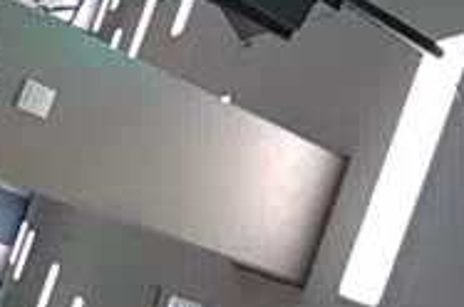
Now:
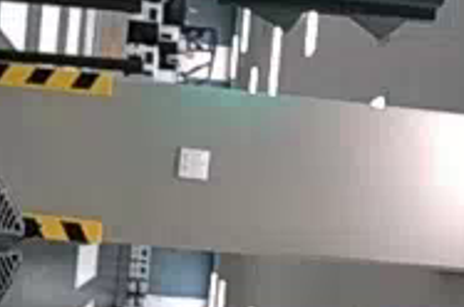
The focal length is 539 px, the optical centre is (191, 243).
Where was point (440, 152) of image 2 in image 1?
[264, 157]
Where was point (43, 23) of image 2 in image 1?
out of view
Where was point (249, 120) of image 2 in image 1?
[103, 72]
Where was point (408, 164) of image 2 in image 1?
[234, 161]
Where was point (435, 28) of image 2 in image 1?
[288, 50]
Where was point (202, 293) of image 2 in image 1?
[7, 239]
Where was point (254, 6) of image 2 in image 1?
out of view
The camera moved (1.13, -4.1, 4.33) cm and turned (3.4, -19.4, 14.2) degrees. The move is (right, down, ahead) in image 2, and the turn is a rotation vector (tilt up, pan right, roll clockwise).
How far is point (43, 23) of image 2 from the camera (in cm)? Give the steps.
Match in image 1: out of view, so can't triangulate
Depth ≈ 400.3 cm
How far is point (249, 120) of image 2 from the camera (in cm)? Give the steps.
Match in image 1: (103, 72)
Lens distortion: small
Corrected for the turn = (103, 72) rotated by (-3.4, 19.4, -14.2) degrees = (251, 112)
Parallax in y = 112 - 120 = -8 px, too small to triangulate
Depth ≈ 229.4 cm
